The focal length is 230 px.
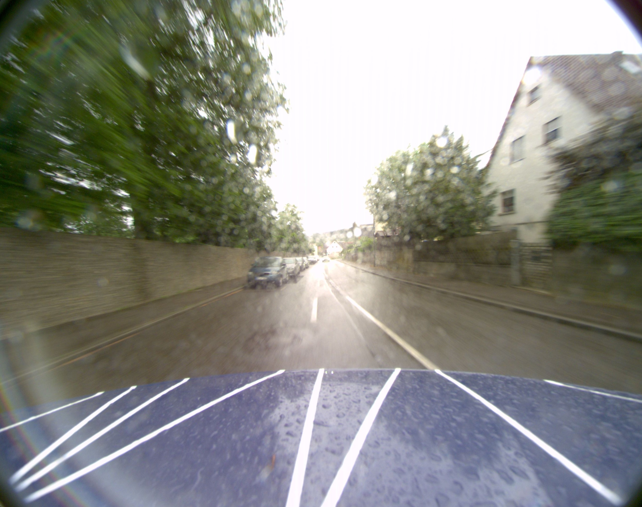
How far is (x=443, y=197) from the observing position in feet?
37.2

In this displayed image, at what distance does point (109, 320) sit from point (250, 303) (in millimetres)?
3719

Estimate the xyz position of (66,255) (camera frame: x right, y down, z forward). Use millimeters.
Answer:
(-6259, -10, 5518)

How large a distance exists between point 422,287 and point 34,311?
12.0 metres

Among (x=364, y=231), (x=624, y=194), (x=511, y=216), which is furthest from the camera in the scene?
(x=364, y=231)

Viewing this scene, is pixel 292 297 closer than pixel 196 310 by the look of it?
No

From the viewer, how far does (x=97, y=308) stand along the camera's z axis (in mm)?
6115

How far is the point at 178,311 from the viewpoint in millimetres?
6960

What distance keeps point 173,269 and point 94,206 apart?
3646 millimetres

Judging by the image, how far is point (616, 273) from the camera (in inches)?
211

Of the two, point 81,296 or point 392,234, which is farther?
point 392,234

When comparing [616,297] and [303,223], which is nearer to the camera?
[616,297]

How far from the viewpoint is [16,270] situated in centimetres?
462

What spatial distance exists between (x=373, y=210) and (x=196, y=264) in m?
13.4

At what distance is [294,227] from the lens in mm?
42991

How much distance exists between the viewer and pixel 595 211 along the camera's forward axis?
18.5 feet

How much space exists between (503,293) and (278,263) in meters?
10.8

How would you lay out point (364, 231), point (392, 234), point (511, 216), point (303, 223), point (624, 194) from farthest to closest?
1. point (364, 231)
2. point (303, 223)
3. point (392, 234)
4. point (511, 216)
5. point (624, 194)

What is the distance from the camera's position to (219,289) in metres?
11.2

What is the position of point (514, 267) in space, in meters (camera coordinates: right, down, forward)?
(6.88, 0.41, 8.07)

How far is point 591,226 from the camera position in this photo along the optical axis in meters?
5.60

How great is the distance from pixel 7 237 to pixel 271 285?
24.9 ft

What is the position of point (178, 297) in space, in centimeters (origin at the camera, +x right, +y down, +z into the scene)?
(-597, 170, 935)
